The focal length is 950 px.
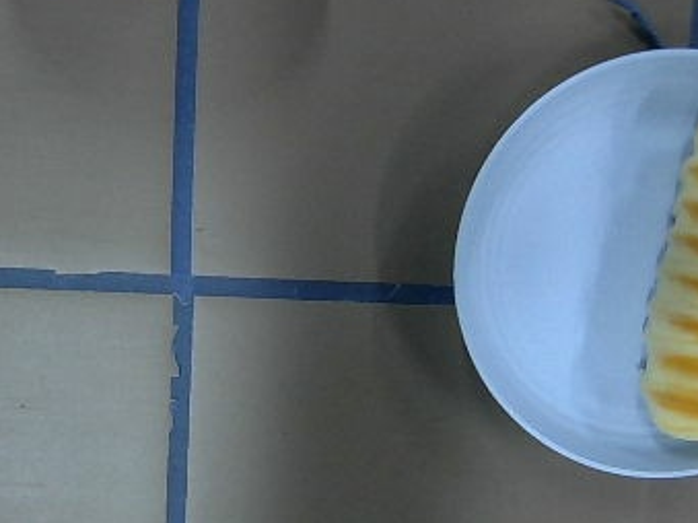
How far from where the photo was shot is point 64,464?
0.466 metres

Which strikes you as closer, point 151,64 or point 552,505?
point 151,64

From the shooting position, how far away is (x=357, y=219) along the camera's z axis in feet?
1.541

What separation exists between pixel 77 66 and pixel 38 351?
0.140 m

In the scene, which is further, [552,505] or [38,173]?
[552,505]

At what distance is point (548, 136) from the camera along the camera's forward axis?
463mm

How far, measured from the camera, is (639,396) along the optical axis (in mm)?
487

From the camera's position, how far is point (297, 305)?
470 mm

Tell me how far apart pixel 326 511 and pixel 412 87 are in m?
0.214

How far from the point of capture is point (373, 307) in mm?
474

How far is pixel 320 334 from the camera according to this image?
1.550ft

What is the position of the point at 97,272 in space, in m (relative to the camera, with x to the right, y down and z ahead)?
(-0.123, 0.005, 0.459)

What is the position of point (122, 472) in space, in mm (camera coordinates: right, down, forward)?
(-114, 106, 468)

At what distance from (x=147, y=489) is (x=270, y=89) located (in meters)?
0.208

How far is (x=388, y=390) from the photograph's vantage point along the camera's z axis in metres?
0.478

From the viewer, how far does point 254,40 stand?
45.8 cm

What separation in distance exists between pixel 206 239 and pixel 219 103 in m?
0.066

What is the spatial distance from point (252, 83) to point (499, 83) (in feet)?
0.388

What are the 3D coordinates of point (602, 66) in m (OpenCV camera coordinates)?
(0.112, -0.086, 0.443)

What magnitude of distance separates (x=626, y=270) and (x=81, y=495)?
0.293 metres

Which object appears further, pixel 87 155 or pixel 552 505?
pixel 552 505
